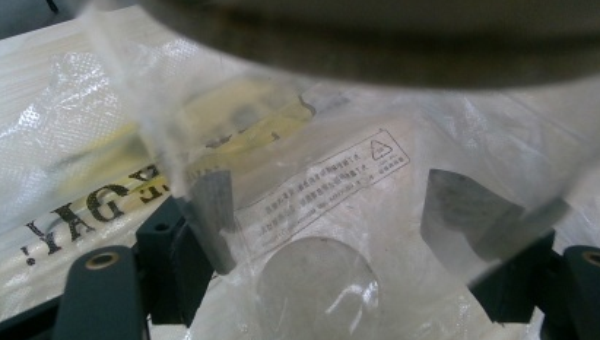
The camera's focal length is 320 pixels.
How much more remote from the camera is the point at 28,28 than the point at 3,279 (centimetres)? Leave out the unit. 113.9
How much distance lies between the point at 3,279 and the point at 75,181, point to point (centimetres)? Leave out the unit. 6.7
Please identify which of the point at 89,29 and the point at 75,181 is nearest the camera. point at 75,181
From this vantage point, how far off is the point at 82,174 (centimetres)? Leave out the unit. 13.5
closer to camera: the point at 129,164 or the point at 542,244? point at 542,244
